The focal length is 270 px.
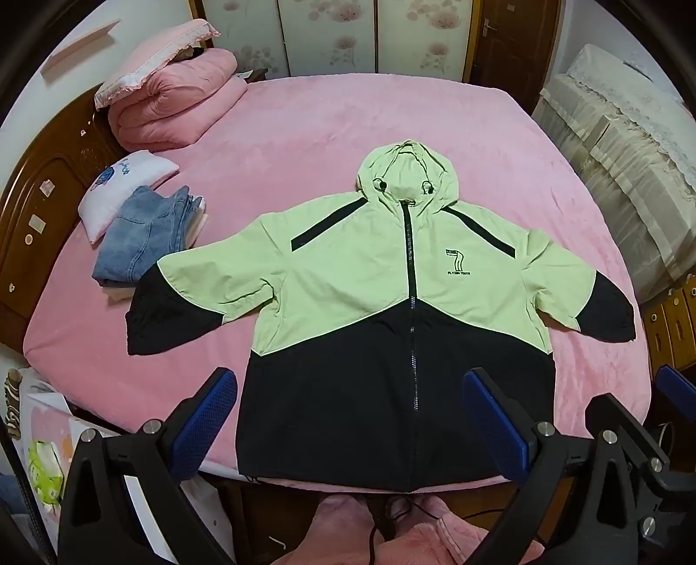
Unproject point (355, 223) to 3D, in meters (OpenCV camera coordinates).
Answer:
(0.021, -0.149, 0.546)

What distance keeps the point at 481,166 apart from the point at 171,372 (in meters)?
0.929

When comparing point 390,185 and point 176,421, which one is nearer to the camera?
point 176,421

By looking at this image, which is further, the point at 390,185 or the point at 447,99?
the point at 447,99

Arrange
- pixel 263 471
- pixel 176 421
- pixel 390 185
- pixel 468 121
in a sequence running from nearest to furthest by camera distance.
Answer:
pixel 176 421 < pixel 263 471 < pixel 390 185 < pixel 468 121

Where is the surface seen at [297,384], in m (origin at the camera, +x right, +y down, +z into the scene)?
(-0.075, 0.141, 0.407)

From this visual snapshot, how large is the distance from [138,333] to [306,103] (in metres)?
1.041

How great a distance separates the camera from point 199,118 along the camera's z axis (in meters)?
0.844

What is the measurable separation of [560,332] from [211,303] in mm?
697

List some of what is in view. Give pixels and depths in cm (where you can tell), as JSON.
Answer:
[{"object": "rolled pink quilt", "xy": [174, 104], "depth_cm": 72.8}, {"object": "pink bed", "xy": [305, 131], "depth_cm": 78.6}, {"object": "wooden headboard", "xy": [44, 196]}, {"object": "white folded garment", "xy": [118, 187]}]

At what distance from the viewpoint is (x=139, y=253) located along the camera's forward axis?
472 mm

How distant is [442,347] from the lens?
0.425 meters

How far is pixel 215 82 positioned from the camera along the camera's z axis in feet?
2.779

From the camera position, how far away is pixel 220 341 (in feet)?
1.467

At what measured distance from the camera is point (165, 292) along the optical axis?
456 mm

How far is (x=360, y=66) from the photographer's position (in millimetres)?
1583

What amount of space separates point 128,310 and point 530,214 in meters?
1.028

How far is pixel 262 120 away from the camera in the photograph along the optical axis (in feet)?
2.841
